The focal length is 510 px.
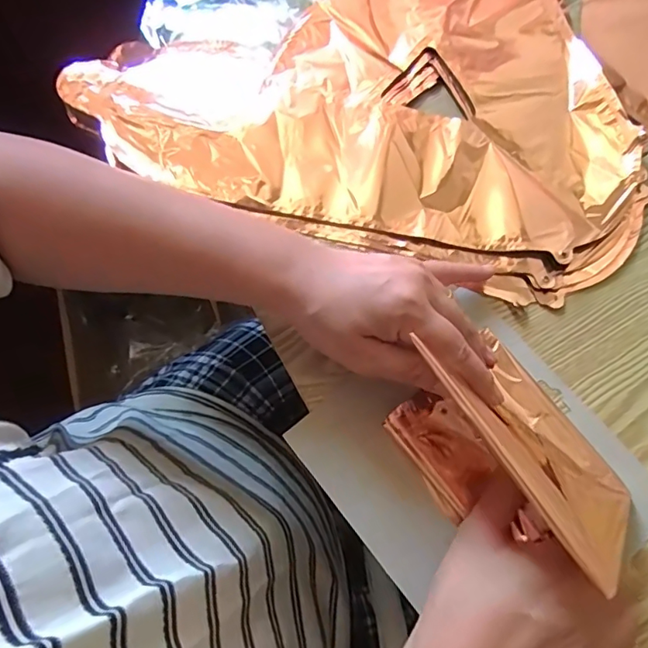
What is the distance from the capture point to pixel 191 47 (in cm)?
42.5

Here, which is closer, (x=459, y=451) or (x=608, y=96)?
(x=459, y=451)

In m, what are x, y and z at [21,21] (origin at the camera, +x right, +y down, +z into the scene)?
(-0.410, -0.413, 0.707)

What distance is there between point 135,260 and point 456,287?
0.21 m

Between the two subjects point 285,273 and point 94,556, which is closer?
point 94,556

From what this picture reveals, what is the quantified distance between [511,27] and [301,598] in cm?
47.8

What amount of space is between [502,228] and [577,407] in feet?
0.44

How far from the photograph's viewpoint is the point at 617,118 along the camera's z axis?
0.36 m

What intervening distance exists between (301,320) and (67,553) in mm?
150

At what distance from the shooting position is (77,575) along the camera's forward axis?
0.23 m

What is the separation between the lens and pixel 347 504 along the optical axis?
0.32 m

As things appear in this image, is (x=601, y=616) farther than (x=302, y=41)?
No

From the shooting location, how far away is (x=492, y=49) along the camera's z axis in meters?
0.40

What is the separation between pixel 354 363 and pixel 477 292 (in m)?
0.12

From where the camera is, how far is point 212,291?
31.0 cm

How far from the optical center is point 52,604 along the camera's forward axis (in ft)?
0.72

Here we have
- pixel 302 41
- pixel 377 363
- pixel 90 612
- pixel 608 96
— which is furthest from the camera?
pixel 302 41

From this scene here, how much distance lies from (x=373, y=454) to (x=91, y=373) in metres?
0.73

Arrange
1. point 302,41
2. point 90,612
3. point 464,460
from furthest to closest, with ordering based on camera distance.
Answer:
point 302,41, point 464,460, point 90,612

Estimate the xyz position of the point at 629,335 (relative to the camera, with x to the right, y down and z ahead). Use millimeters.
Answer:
(212, 8, 338)

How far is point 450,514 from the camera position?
1.019 ft

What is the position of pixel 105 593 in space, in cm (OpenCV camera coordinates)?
(-9.5, 11.7, 23.9)

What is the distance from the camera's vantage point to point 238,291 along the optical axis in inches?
11.94
